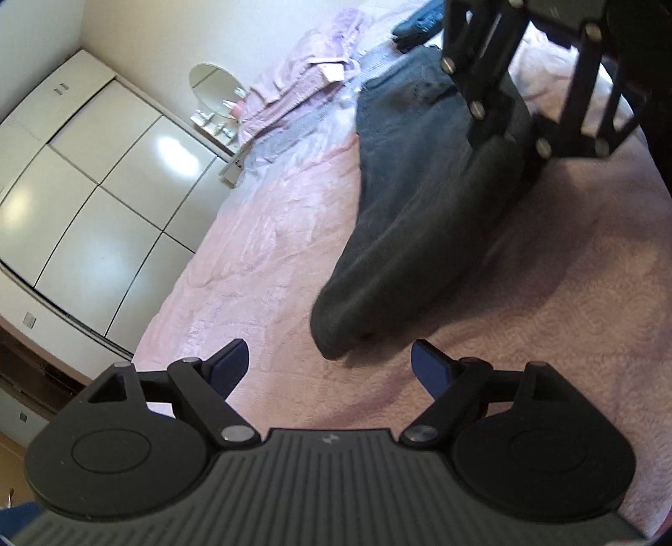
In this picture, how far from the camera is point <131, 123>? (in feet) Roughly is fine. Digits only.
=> 6
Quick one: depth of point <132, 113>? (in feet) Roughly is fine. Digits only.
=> 6
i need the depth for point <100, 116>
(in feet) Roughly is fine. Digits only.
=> 5
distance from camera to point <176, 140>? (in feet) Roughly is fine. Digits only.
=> 7
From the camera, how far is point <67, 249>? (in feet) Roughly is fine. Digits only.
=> 5
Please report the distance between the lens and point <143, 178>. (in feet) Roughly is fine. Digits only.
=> 6
